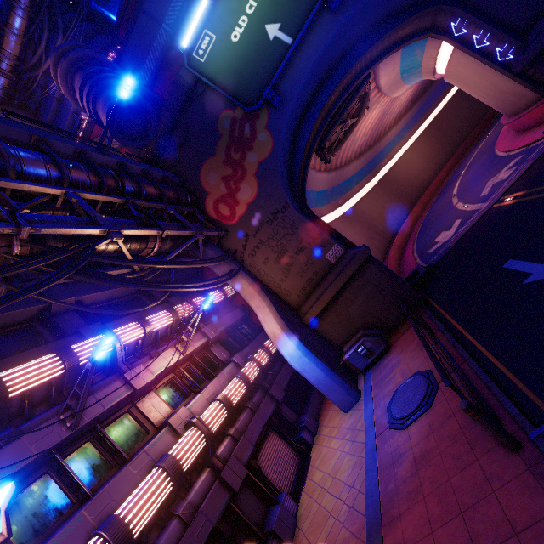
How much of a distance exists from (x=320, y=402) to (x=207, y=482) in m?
8.38

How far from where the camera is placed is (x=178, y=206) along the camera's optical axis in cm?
1491

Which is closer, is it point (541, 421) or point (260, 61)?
point (541, 421)

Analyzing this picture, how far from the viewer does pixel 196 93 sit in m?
16.3

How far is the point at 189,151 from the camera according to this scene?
17.0 metres

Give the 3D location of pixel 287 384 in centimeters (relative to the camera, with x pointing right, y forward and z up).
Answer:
(91, 1573, -651)

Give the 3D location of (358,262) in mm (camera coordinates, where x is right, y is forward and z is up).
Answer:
(4455, 14047, 505)

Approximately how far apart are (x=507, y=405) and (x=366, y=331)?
789 cm

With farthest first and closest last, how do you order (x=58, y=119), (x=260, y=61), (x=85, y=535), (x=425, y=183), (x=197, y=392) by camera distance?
1. (x=425, y=183)
2. (x=58, y=119)
3. (x=260, y=61)
4. (x=197, y=392)
5. (x=85, y=535)

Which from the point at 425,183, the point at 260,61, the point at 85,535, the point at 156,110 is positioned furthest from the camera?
the point at 425,183

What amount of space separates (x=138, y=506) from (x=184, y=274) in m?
13.0

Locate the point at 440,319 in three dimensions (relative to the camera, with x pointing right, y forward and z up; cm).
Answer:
(689, 1110, -193)

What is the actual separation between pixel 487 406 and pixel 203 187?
16453mm

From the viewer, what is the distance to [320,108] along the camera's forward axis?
1670 centimetres

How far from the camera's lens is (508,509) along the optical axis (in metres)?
4.23

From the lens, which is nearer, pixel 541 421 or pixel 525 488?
pixel 525 488

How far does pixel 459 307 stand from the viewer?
1048cm

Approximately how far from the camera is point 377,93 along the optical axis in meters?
24.8

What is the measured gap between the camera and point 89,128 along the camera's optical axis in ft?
70.7

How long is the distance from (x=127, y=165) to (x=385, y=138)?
129 feet

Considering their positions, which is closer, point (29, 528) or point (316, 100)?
point (29, 528)

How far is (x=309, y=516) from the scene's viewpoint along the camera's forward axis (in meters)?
8.73

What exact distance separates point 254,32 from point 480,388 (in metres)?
18.1
